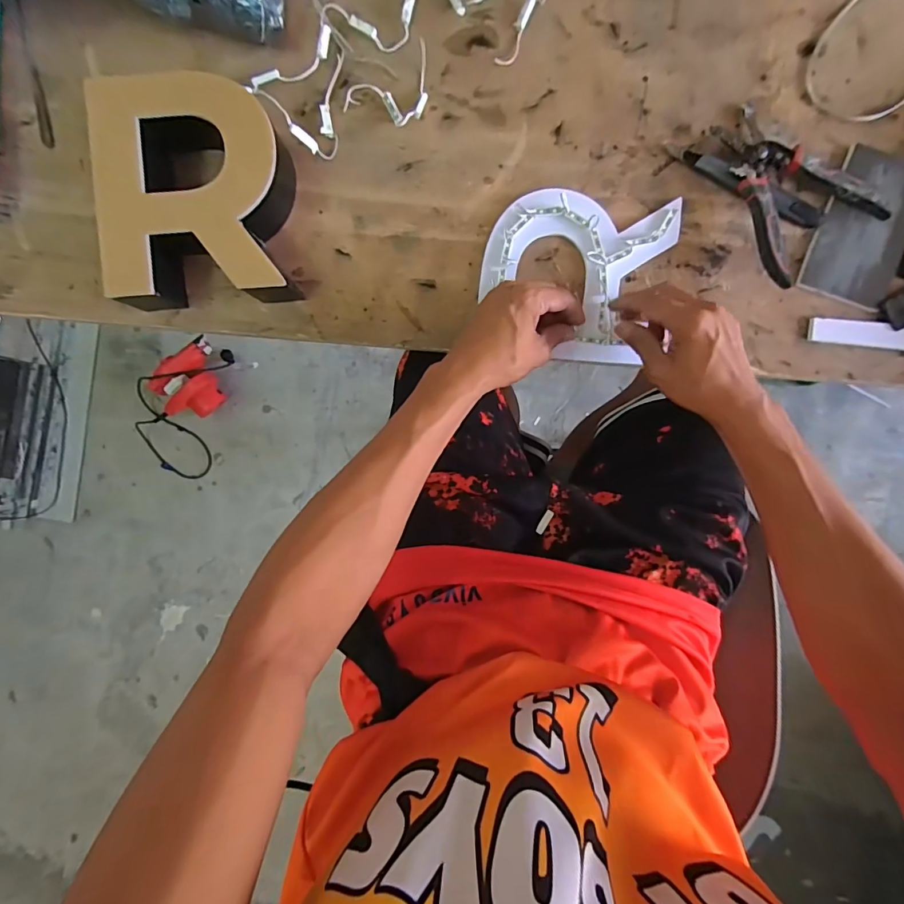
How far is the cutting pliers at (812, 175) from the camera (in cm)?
41.8
